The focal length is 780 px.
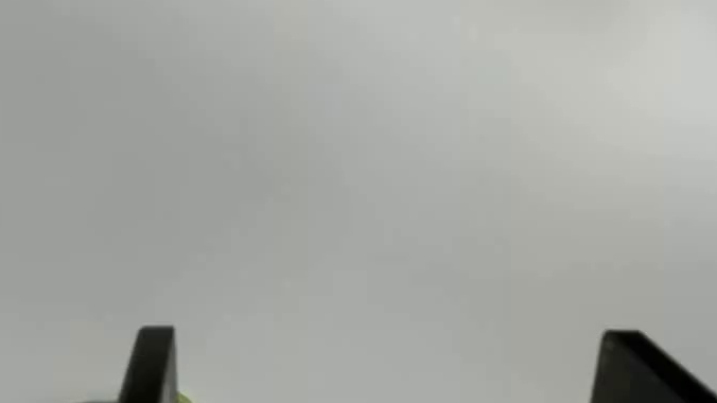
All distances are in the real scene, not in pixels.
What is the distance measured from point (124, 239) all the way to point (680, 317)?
55.4 cm

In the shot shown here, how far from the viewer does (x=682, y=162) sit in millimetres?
750

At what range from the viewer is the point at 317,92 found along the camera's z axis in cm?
62.7

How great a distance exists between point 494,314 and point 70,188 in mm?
409

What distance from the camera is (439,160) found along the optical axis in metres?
0.680

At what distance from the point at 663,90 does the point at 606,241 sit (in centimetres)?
14.1

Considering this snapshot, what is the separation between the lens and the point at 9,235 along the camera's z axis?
59.5cm

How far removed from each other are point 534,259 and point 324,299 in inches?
7.83

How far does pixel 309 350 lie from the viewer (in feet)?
2.353

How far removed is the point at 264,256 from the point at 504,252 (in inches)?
8.74

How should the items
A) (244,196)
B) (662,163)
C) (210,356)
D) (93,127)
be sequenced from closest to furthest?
(93,127)
(244,196)
(210,356)
(662,163)

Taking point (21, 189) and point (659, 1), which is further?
point (659, 1)

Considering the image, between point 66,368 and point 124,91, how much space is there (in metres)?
0.256

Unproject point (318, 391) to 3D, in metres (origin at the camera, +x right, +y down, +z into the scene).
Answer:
(-0.038, 0.183, 0.739)

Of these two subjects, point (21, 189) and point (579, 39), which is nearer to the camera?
point (21, 189)

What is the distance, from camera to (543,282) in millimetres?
760

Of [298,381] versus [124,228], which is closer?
[124,228]

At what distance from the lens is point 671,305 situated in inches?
32.08

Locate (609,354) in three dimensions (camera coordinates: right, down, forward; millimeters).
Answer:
(50, 31, 163)

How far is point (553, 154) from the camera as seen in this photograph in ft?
2.328

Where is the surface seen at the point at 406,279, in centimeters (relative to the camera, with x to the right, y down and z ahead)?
(4.2, 7.1, 71.7)

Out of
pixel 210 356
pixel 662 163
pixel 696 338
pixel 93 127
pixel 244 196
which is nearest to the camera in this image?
pixel 93 127

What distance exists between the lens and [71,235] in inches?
24.02
